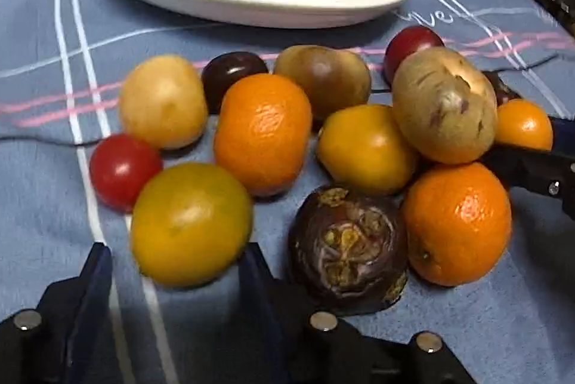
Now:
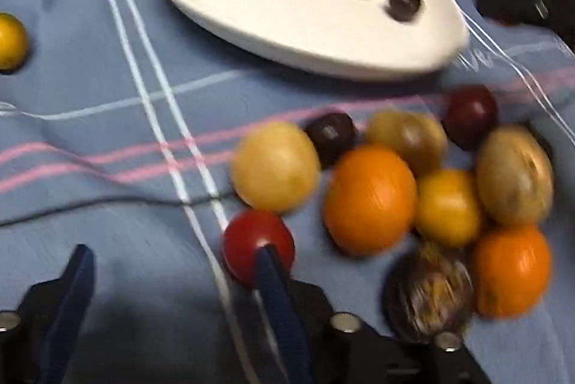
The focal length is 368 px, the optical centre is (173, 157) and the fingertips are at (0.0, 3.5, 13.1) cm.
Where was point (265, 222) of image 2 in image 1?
[129, 147]
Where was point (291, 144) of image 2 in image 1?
[171, 73]
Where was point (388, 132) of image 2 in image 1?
[291, 62]
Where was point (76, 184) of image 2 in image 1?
out of view
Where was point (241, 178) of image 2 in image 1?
[121, 109]
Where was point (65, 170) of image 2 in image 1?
out of view
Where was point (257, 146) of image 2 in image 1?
[137, 77]
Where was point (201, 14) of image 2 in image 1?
out of view
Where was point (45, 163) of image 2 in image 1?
out of view
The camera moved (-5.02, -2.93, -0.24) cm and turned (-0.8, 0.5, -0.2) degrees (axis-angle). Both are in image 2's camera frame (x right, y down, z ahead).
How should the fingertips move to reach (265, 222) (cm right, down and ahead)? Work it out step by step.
Same point in image 1: (129, 147)
Lens distortion: small
Corrected for the turn = (129, 147) rotated by (0.8, -0.5, 0.2) degrees = (126, 142)
Parallax in x = 126 - 265 = -139 px
Pixels from centre = 126 - 173 = -47 px
Depth = (focal length * move right - pixels from centre * move ahead) / parallax = (368 * (-5.02) - (-47) * (-0.24)) / (-139) = (-1847.36 - 11.28) / (-139) = -1858.64 / (-139) = 13.4 cm
Right of the camera ~ 3.5 cm
Down from the camera ~ 2.4 cm
From the fingertips = (right, down, depth) - fingertips = (3.5, 2.4, 13.4) - (0.0, 3.5, 13.1) = (3.5, -1.1, 0.3) cm
Is that point where the fingertips would close? maybe
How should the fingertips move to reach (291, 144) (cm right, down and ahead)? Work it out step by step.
Same point in image 1: (171, 73)
Lens distortion: small
Corrected for the turn = (171, 73) rotated by (0.8, -0.5, 0.2) degrees = (168, 68)
Parallax in x = 168 - 291 = -123 px
Pixels from centre = 168 - 173 = -5 px
Depth = (focal length * move right - pixels from centre * move ahead) / parallax = (368 * (-5.02) - (-5) * (-0.24)) / (-123) = (-1847.36 - 1.2) / (-123) = -1848.56 / (-123) = 15.0 cm
Right of the camera ~ 5.0 cm
Down from the camera ~ -0.5 cm
From the fingertips = (right, down, depth) - fingertips = (5.0, -0.5, 15.0) - (0.0, 3.5, 13.1) = (5.0, -4.0, 1.9) cm
Is that point where the fingertips would close? no
